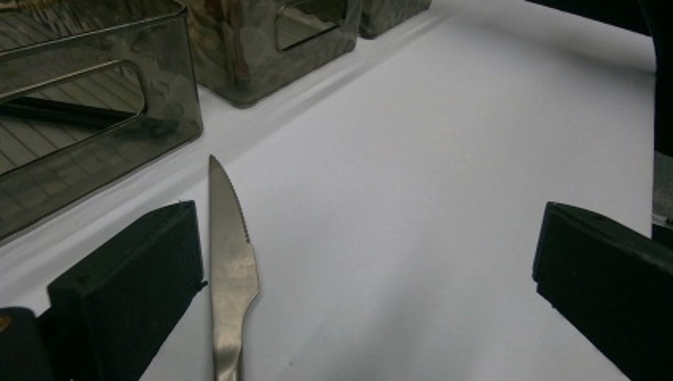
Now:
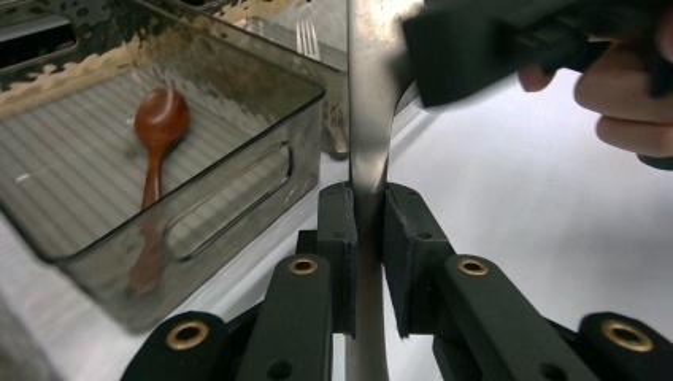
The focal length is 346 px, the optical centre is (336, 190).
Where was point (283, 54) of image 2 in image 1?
out of view
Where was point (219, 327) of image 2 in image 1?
on the gripper
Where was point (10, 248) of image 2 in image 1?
hidden
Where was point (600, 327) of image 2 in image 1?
on the gripper
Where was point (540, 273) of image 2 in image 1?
[520, 103]
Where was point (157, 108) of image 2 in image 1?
out of view
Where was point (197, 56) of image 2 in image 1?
out of view
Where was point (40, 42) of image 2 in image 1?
out of view
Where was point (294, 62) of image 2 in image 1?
out of view
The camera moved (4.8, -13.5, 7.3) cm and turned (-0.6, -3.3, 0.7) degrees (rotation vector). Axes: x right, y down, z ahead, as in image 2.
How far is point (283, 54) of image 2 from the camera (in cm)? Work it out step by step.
In image 1: out of view, so can't triangulate
Depth ≈ 23.4 cm
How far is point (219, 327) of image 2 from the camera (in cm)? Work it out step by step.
In image 1: it moves with the camera, so can't triangulate
Depth ≈ 5.7 cm
